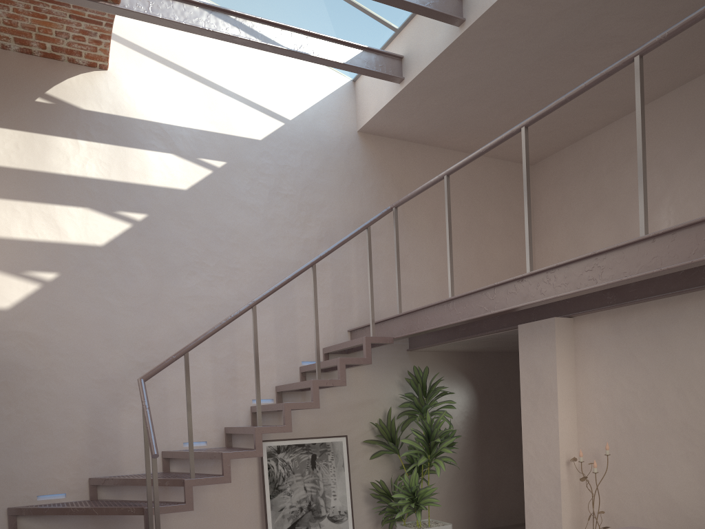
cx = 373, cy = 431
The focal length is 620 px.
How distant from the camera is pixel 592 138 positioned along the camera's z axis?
262 inches

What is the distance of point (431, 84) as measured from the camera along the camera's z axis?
551 centimetres

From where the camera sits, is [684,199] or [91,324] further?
[684,199]

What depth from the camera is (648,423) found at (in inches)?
162

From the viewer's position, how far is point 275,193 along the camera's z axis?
19.6 ft

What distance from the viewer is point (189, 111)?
558 centimetres

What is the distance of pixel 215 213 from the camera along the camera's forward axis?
5696 millimetres

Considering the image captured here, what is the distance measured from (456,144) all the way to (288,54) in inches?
91.8

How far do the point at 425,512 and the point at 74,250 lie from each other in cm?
419

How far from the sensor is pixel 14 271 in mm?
4947

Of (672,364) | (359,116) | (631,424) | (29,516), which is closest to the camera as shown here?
(672,364)

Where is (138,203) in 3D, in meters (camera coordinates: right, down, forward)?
(-2.03, -1.96, 5.38)

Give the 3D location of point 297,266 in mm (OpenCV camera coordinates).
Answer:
(-745, -1598, 6069)

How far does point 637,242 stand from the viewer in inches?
129

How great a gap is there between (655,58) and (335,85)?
9.66ft

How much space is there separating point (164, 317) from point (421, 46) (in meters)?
3.18

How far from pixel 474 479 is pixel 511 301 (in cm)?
324

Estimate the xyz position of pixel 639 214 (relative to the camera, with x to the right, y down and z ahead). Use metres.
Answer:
(1.39, -1.13, 3.27)

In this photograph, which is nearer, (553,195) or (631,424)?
(631,424)

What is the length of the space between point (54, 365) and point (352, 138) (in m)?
3.64

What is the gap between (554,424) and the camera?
4.61 m

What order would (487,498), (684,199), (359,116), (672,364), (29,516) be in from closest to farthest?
(672,364), (29,516), (684,199), (359,116), (487,498)

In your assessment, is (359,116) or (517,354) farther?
(517,354)
